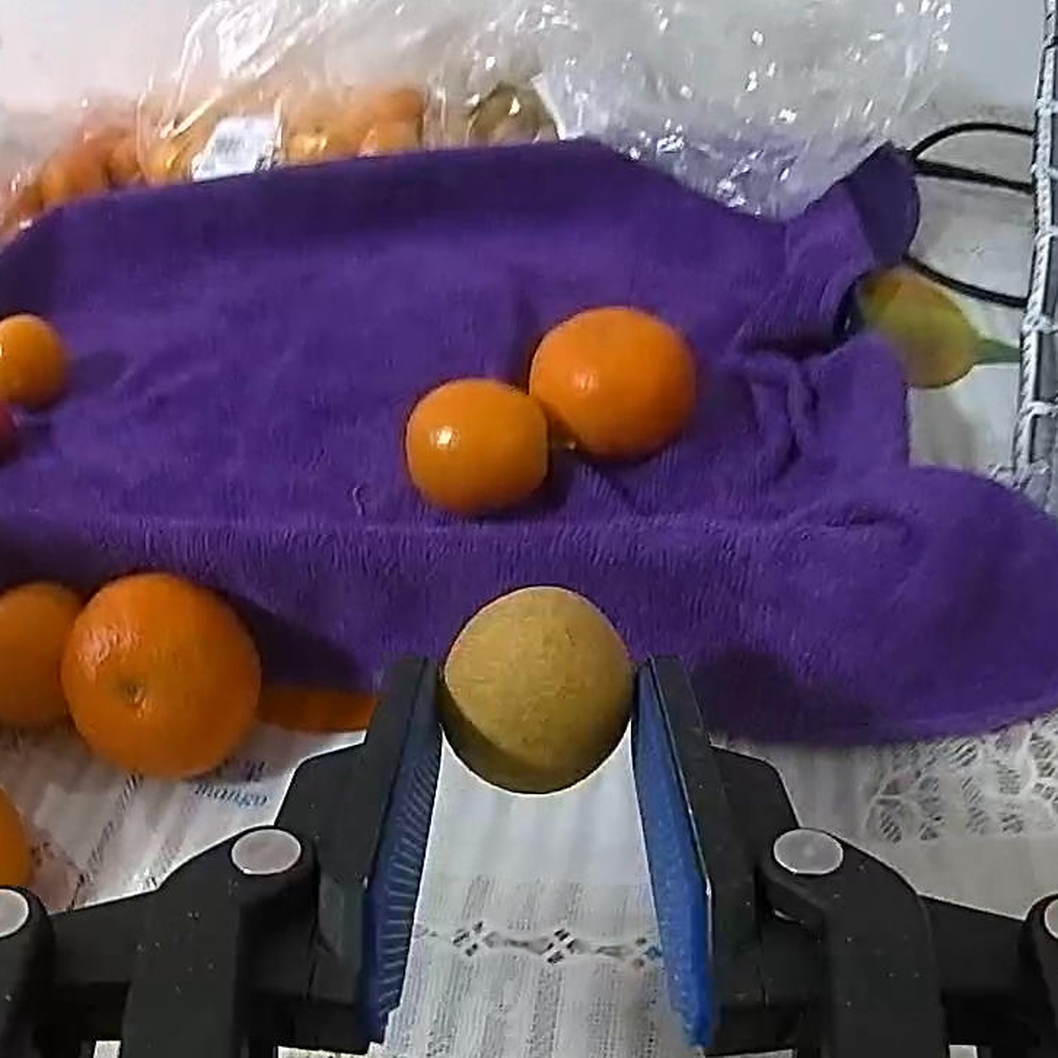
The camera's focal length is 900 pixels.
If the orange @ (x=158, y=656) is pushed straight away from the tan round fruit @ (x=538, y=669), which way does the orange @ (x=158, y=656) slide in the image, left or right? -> Left
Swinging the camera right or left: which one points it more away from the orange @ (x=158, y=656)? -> Right
